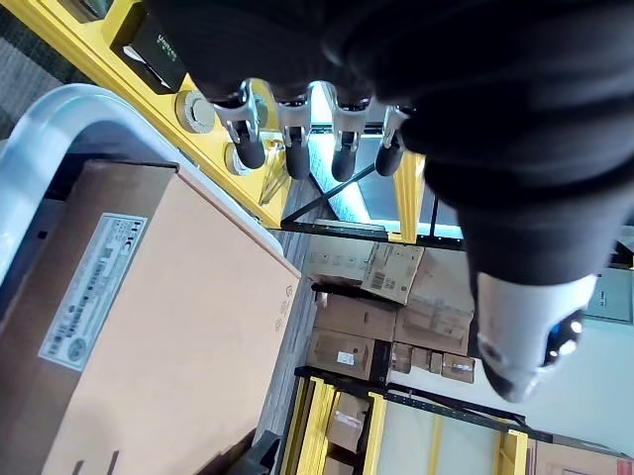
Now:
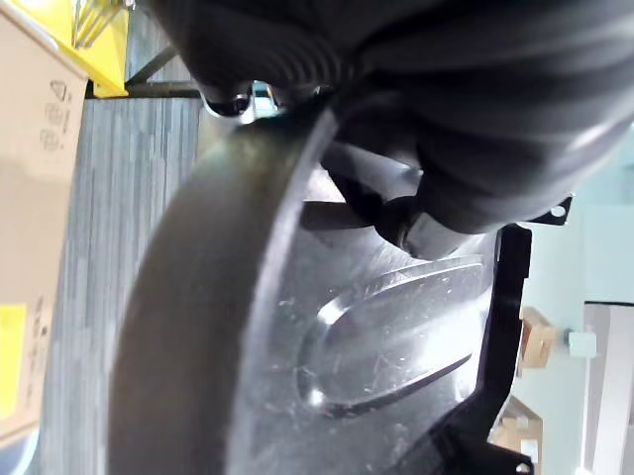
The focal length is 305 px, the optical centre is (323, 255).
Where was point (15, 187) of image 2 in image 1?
[257, 357]
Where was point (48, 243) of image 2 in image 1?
[259, 393]
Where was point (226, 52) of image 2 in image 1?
on the gripper
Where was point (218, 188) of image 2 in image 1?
out of view
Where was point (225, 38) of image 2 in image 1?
on the gripper
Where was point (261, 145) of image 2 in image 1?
moved
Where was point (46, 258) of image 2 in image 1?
[256, 404]
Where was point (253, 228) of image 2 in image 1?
out of view
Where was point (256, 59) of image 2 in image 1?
on the gripper
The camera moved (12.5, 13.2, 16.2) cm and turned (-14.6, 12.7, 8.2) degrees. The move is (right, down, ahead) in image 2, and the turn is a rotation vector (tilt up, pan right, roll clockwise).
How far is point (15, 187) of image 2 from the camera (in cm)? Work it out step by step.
In image 1: (257, 357)
Lens distortion: small
Without the rotation = (257, 357) rotated by (14.6, -12.7, -8.2) degrees = (198, 293)
Disparity in x = 198 - 15 = 183 px
Pixels from centre = 198 - 323 = -125 px
Depth = (focal length * move right - pixels from centre * move ahead) / disparity = (305 * 12.5 - (-125) * 16.2) / 183 = (3812.5 - (-2025)) / 183 = 5837.5 / 183 = 31.9 cm
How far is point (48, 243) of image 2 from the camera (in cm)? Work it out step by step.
In image 1: (259, 393)
Lens distortion: small
Without the rotation = (259, 393) rotated by (14.6, -12.7, -8.2) degrees = (208, 325)
Disparity in x = 208 - 48 = 160 px
Pixels from centre = 208 - 323 = -115 px
Depth = (focal length * move right - pixels from centre * move ahead) / disparity = (305 * 12.5 - (-115) * 16.2) / 160 = (3812.5 - (-1863)) / 160 = 5675.5 / 160 = 35.5 cm
